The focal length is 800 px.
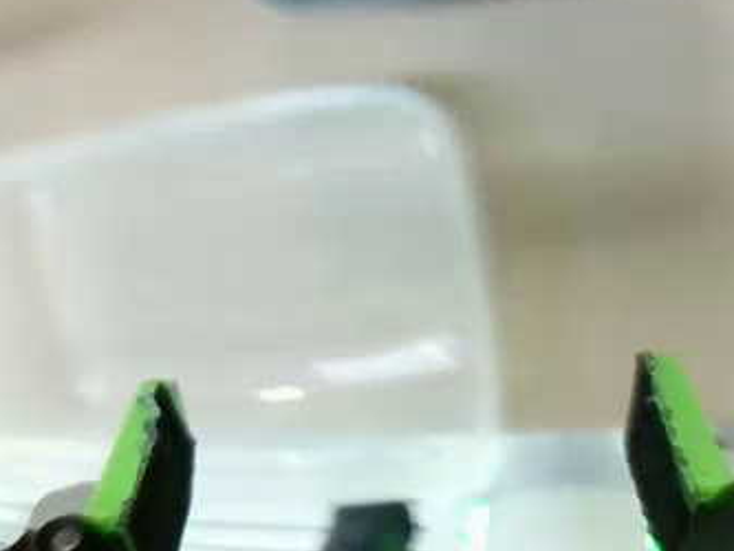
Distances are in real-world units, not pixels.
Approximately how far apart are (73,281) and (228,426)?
14.2 centimetres

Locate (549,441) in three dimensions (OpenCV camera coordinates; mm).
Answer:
(113, 105, 483)

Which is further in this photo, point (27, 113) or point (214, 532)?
point (214, 532)

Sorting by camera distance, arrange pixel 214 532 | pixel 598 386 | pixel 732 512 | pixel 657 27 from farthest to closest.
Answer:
pixel 214 532
pixel 598 386
pixel 657 27
pixel 732 512

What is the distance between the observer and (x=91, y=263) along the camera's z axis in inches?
20.03

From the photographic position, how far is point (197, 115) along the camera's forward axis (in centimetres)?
46.3

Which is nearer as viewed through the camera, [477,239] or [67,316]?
[477,239]

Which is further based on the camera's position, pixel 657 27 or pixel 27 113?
pixel 27 113

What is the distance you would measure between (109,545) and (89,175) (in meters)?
0.43

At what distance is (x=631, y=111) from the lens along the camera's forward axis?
413mm

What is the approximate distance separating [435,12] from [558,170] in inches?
4.37

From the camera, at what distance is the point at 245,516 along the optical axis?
2.401 ft

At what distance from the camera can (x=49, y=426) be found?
558 mm

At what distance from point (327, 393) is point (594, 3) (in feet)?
0.93

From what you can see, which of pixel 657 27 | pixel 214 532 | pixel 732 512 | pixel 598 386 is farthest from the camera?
pixel 214 532

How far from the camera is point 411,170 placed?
0.45 m

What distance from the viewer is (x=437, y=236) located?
0.46 meters

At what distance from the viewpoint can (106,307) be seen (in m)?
0.52

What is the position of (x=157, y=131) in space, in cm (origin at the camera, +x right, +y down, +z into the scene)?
(-12.8, -8.7, 47.2)

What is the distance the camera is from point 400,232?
45.9cm

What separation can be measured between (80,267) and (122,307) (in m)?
0.04

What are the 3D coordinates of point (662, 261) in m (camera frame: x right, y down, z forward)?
(0.167, -0.006, 0.434)

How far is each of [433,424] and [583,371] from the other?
0.10 meters
